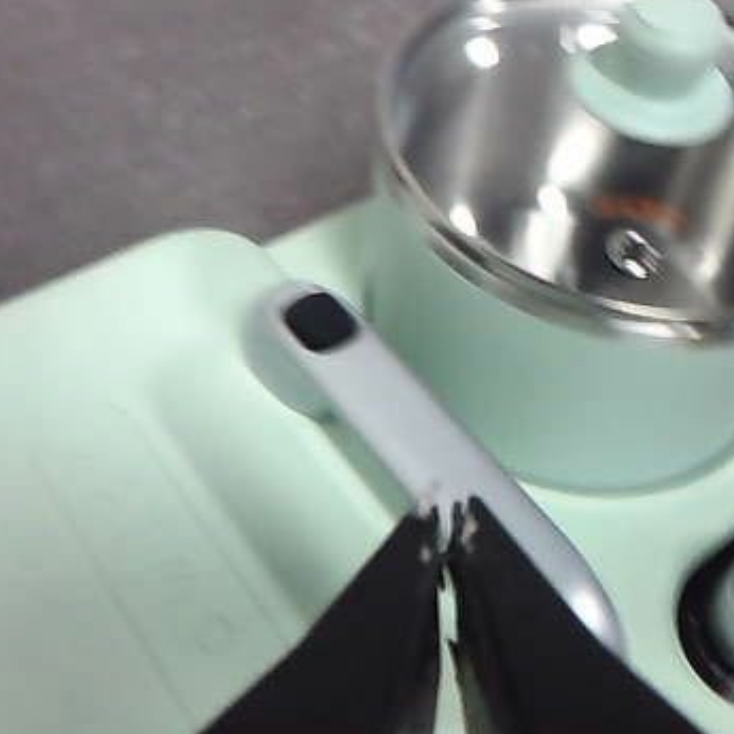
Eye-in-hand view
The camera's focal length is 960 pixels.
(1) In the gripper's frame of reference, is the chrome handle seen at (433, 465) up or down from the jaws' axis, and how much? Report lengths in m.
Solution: 0.051 down
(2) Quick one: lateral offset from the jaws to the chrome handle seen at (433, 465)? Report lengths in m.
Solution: 0.005 to the left
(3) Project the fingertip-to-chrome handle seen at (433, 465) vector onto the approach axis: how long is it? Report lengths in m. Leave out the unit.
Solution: 0.105
